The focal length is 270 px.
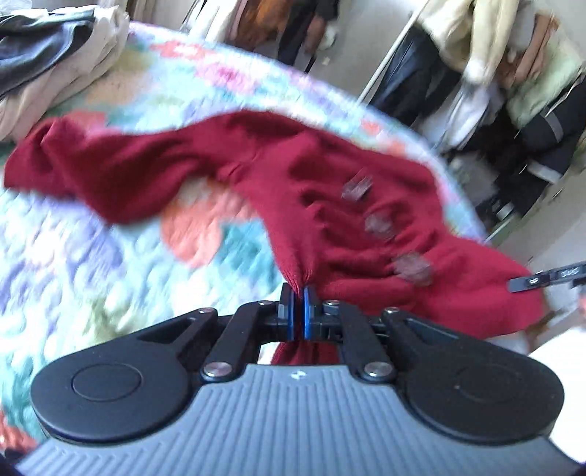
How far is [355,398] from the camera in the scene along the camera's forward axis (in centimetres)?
4.9

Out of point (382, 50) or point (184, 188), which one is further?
point (382, 50)

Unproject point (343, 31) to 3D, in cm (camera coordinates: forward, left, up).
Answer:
(107.9, -23.1, 95.9)

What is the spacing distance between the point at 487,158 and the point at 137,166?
1673 millimetres

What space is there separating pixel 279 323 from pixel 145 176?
0.213m

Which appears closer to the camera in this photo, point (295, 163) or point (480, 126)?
point (295, 163)

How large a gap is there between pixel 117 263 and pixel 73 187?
0.079m

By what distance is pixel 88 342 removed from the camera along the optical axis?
0.140 m

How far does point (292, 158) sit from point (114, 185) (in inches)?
8.02

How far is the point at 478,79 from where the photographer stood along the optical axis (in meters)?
0.720

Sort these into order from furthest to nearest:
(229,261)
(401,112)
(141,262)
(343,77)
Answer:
(343,77)
(401,112)
(229,261)
(141,262)

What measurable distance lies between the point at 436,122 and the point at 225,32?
3.298ft

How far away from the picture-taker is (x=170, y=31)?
1.982ft

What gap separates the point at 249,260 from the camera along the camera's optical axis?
255mm

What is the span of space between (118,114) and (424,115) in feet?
4.035

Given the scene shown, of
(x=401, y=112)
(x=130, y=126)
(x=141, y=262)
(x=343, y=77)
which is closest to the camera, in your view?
(x=141, y=262)

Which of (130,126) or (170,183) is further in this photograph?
(130,126)

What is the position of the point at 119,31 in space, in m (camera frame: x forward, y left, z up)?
(0.322, 0.323, 0.357)

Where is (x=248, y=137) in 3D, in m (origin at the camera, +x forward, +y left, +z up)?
(0.330, 0.061, 0.113)

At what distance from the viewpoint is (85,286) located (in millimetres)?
161

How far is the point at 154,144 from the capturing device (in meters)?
0.244

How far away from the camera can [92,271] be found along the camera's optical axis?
17.1 centimetres

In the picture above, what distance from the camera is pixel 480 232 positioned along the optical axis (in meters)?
0.554
